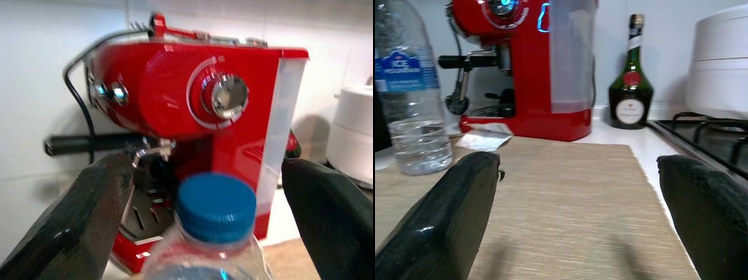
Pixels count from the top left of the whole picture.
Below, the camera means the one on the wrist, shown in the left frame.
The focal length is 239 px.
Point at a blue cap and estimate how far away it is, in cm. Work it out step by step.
Location: (215, 201)
Opposite edges: (176, 203), (255, 213)
Apparent size = √((255 - 176)² + (213 - 203)²) = 80 px
True size ≈ 2.9 cm
Depth = focal length × true size / apparent size = 239 × 2.9 / 80 = 8.7 cm
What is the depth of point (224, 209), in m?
0.082
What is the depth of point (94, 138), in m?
0.314
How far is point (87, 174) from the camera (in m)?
0.075
